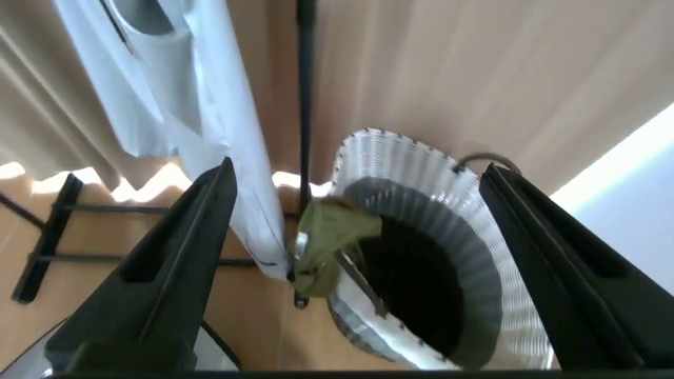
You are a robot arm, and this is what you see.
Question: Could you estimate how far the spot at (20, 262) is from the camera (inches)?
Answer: 34.9

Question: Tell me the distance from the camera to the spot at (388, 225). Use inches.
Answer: 37.5

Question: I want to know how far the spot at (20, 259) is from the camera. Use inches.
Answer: 35.1

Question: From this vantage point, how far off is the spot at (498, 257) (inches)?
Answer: 27.8

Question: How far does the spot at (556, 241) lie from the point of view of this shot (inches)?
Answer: 4.1

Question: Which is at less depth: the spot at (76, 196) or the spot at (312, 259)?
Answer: spot at (312, 259)

